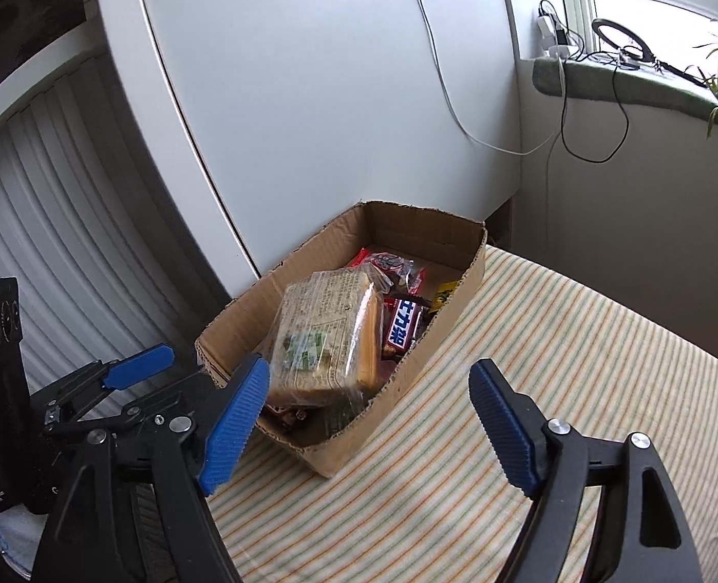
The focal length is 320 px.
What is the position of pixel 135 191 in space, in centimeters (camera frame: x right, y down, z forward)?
(-27.4, -11.9, 30.3)

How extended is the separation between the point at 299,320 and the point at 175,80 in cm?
22.9

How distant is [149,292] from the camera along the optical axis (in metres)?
0.370

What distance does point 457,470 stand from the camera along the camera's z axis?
0.190 meters

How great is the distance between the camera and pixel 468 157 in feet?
1.588

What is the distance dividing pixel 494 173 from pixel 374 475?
1.890 feet

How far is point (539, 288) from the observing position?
0.938ft

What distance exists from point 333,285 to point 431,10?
1.326 feet

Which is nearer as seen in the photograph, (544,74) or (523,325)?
(523,325)

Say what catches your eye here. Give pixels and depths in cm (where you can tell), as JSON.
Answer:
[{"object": "torn corrugated cardboard box", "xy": [410, 380]}, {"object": "glossy candy bars", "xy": [406, 329], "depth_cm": 26.3}, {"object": "striped cloth", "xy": [596, 373], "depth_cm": 20.5}]

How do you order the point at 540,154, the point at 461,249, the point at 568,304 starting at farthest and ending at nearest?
the point at 540,154, the point at 461,249, the point at 568,304

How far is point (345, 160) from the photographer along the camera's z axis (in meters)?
0.340

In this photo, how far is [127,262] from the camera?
33.3 cm

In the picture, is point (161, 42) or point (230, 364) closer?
point (161, 42)

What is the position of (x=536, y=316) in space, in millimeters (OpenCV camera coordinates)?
(167, 25, 265)

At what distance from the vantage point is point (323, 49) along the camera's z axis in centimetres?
25.5

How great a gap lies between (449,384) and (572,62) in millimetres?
615

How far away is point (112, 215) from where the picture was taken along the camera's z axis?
29.5 cm
